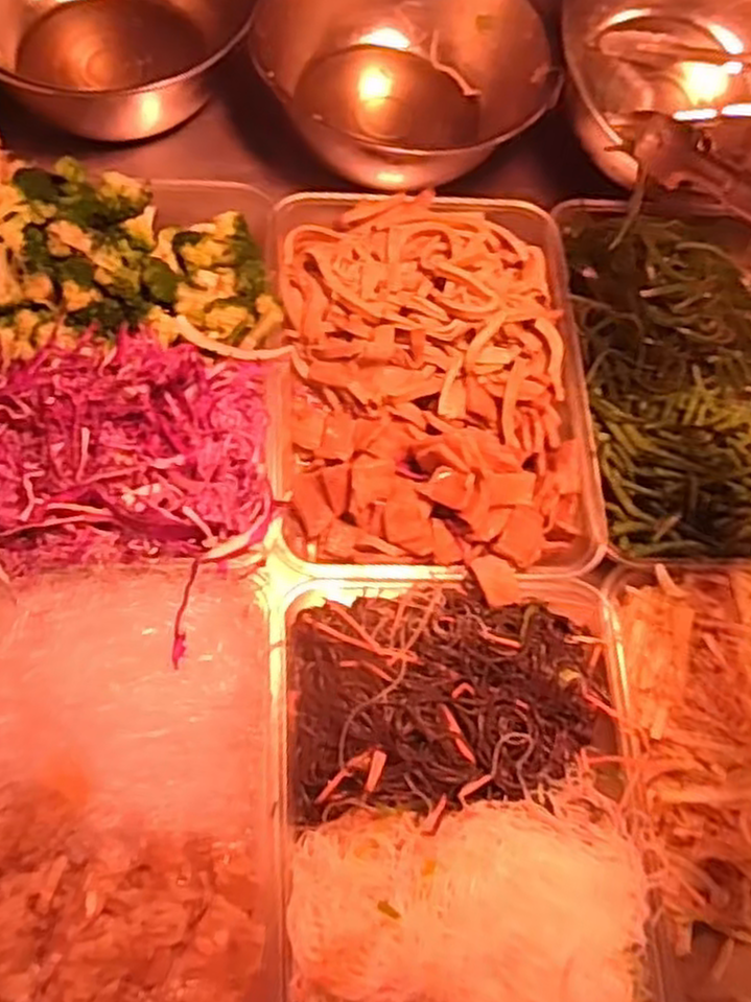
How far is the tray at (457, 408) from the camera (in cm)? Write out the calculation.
Edge pixels: (441, 198), (441, 566)
True size ≈ 31.1 cm
Size in the image = 566 − 198 = 368 px
Focal length ≈ 790 px
Depth = focal length × true size ÷ size in the image = 790 × 31.1 ÷ 368 = 66.8 cm
